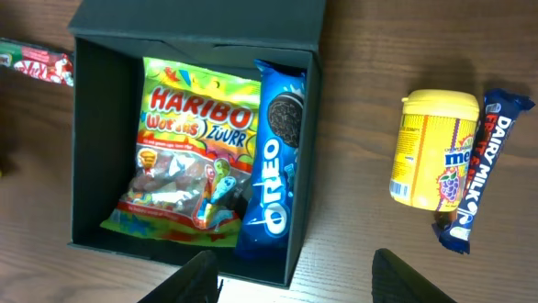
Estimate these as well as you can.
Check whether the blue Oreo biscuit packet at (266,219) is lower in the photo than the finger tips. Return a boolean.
False.
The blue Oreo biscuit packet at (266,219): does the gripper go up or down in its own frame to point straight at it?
It's down in the gripper's frame.
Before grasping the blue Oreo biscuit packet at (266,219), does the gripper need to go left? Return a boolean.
true
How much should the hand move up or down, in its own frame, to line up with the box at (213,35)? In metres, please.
Move 0.067 metres up.
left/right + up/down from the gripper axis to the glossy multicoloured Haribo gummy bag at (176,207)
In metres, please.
You'd move 0.116 metres left and 0.093 metres down.
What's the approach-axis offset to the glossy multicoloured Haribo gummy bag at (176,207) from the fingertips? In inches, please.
About 7.2 inches.
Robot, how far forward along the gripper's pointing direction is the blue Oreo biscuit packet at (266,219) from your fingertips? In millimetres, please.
Around 145 millimetres forward.
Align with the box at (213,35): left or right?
Going by the photo, left.
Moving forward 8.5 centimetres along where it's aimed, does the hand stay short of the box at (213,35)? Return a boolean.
true
